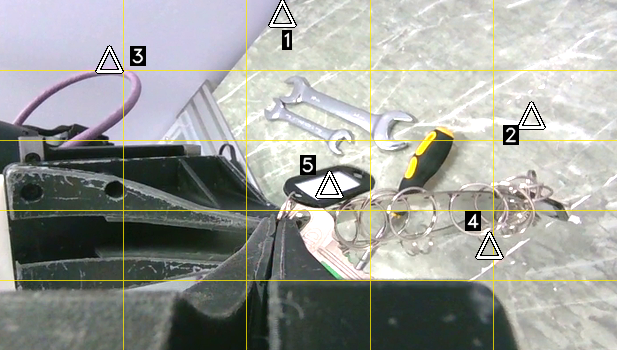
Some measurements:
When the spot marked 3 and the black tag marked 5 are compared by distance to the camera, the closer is the black tag marked 5.
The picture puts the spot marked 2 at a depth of 0.368 metres.
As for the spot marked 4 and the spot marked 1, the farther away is the spot marked 1.
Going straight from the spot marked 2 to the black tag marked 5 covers 0.292 metres.
